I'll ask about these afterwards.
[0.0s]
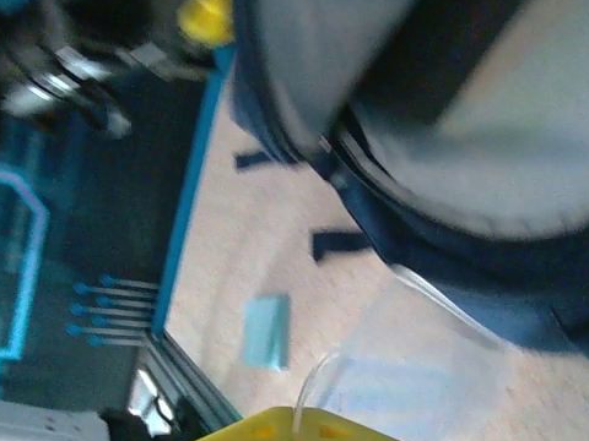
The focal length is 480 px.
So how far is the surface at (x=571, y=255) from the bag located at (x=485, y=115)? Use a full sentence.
Measured in 3D, the distance from the surface at (x=571, y=255) to the bag located at (x=485, y=115) is 0.109 metres.
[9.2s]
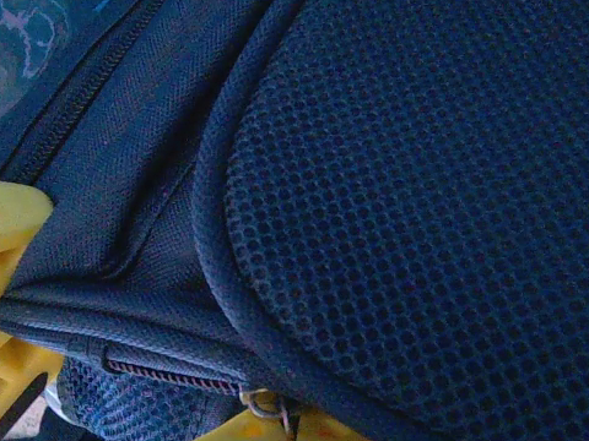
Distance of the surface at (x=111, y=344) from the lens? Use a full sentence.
The z-distance from the camera to the surface at (x=111, y=344) is 0.094 metres.
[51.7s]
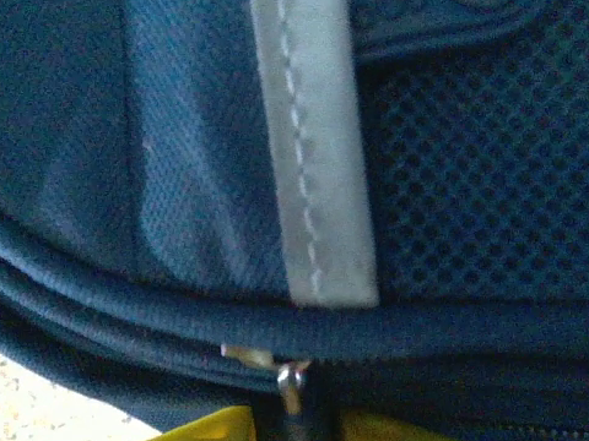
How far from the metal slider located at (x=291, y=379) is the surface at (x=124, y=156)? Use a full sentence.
The distance from the surface at (x=124, y=156) to the metal slider located at (x=291, y=379) is 0.042 metres.
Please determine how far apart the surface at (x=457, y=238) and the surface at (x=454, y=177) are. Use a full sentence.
The segment joining the surface at (x=457, y=238) and the surface at (x=454, y=177) has a length of 0.008 metres.
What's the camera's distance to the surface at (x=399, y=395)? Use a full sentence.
Relative to the camera, the surface at (x=399, y=395) sits at a depth of 0.078 metres.
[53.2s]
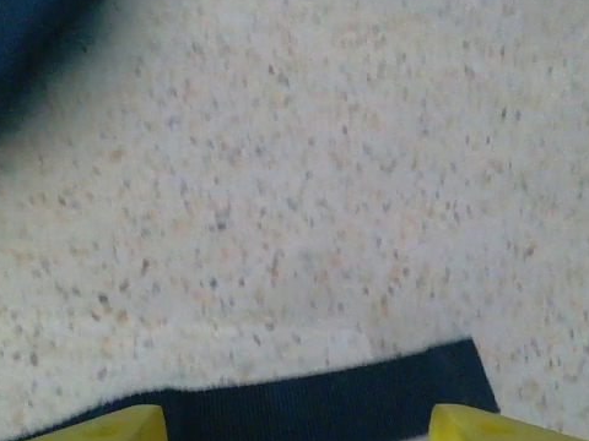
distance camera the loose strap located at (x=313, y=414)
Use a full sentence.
The distance from the camera to the loose strap located at (x=313, y=414) is 0.136 metres.
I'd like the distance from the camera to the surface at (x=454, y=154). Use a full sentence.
Measured from the camera, the surface at (x=454, y=154) is 0.191 metres away.
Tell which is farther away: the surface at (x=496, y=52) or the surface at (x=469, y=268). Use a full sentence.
Measured from the camera, the farther of the surface at (x=496, y=52) and the surface at (x=469, y=268) is the surface at (x=496, y=52).
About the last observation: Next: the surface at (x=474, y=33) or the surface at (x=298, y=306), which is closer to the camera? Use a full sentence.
Between the surface at (x=474, y=33) and the surface at (x=298, y=306), the one more in the foreground is the surface at (x=298, y=306).
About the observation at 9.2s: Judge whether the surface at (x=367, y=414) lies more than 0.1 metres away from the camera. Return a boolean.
false
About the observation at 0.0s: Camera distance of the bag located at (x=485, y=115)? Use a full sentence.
The range from the camera to the bag located at (x=485, y=115) is 0.307 metres.
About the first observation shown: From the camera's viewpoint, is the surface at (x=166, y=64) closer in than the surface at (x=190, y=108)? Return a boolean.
true
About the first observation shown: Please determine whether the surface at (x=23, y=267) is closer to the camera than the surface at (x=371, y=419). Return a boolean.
false
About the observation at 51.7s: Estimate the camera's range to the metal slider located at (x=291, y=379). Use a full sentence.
Seen from the camera, the metal slider located at (x=291, y=379) lies at a depth of 0.070 metres.
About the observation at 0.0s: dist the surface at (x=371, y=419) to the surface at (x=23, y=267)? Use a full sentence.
The distance of the surface at (x=371, y=419) from the surface at (x=23, y=267) is about 0.612 metres.
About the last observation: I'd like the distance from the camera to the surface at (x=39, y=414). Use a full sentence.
Along the camera's viewing axis, the surface at (x=39, y=414) is 0.124 metres out.
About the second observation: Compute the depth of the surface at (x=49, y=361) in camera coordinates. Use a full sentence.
Relative to the camera, the surface at (x=49, y=361) sits at a depth of 0.116 metres.
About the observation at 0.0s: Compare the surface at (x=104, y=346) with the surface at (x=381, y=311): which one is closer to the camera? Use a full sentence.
The nearer to the camera, of the surface at (x=104, y=346) and the surface at (x=381, y=311), is the surface at (x=381, y=311).
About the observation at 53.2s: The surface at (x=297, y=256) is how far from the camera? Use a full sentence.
The surface at (x=297, y=256) has a depth from the camera of 0.159 metres.
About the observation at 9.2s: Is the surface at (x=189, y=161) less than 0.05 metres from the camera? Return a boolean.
false
